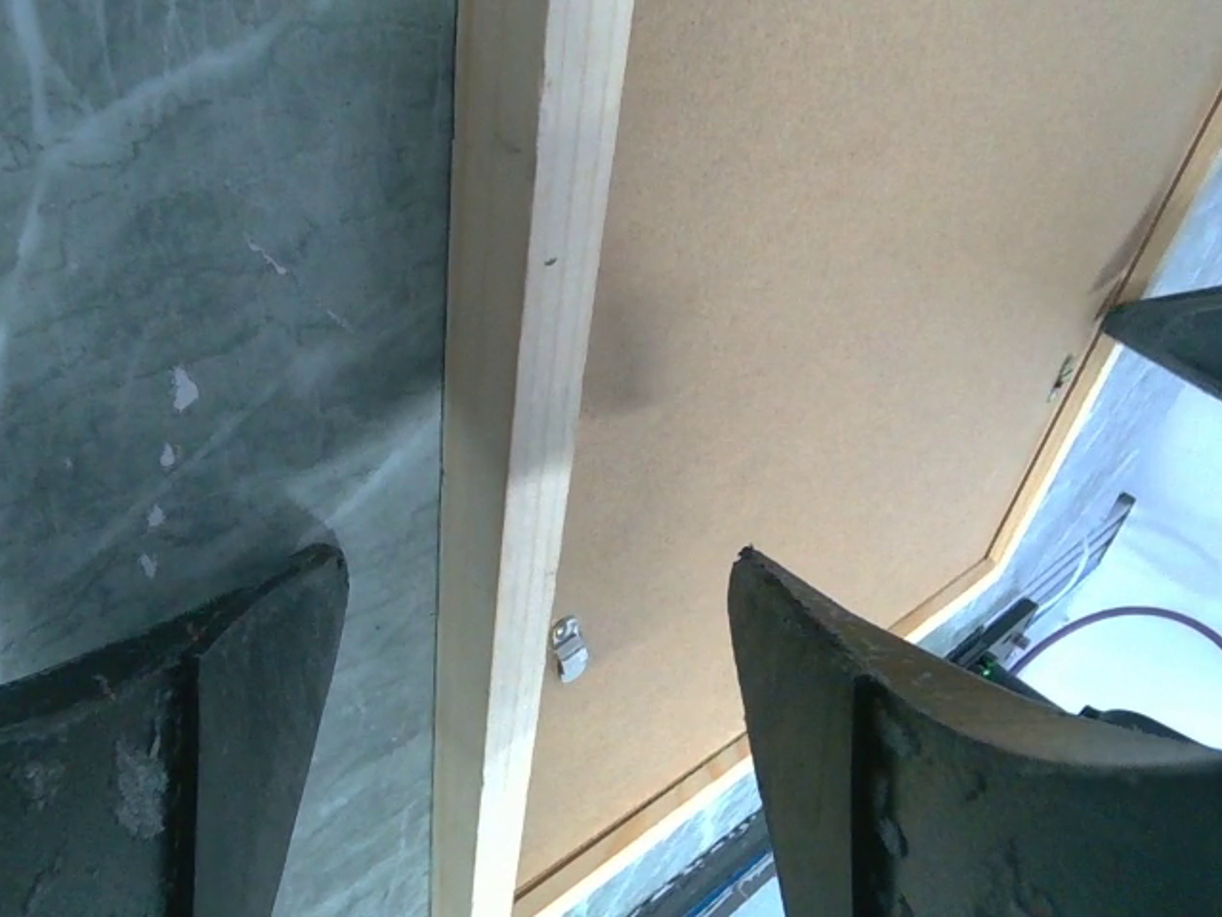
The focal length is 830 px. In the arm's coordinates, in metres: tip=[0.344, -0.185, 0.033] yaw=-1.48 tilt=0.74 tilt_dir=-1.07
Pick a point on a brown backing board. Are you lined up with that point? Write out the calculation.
Brown backing board: pixel (902, 161)
Where the gripper would land if lowered straight down: (516, 547)
Error right in the picture ≈ 0.113 m
Error up in the picture ≈ 0.050 m
Picture right, in the arm's axes = (cos(yaw), sin(yaw)) = (cos(-1.48), sin(-1.48)) = (0.091, -0.996)
Picture up, in the arm's axes = (-sin(yaw), cos(yaw)) = (0.996, 0.091)
Move = error right * picture right + error up * picture up = 0.113 * (0.091, -0.996) + 0.050 * (0.996, 0.091) = (0.060, -0.108) m
Goal = tip + move = (0.344, -0.185) + (0.060, -0.108) = (0.404, -0.293) m
Distance to move = sqrt(0.060^2 + (-0.108)^2) = 0.124 m
Lined up (within 0.02 m)? 0.124 >= 0.02, so no
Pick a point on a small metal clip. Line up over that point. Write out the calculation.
Small metal clip: pixel (569, 648)
Where the gripper would land if lowered straight down: (516, 547)
Error right in the picture ≈ 0.021 m
Error up in the picture ≈ -0.051 m
Picture right, in the arm's axes = (cos(yaw), sin(yaw)) = (cos(-1.48), sin(-1.48)) = (0.091, -0.996)
Picture up, in the arm's axes = (-sin(yaw), cos(yaw)) = (0.996, 0.091)
Move = error right * picture right + error up * picture up = 0.021 * (0.091, -0.996) + (-0.051) * (0.996, 0.091) = (-0.049, -0.026) m
Goal = tip + move = (0.344, -0.185) + (-0.049, -0.026) = (0.295, -0.211) m
Distance to move = sqrt((-0.049)^2 + (-0.026)^2) = 0.055 m
Lined up to begin with (within 0.02 m)? 0.055 >= 0.02, so no
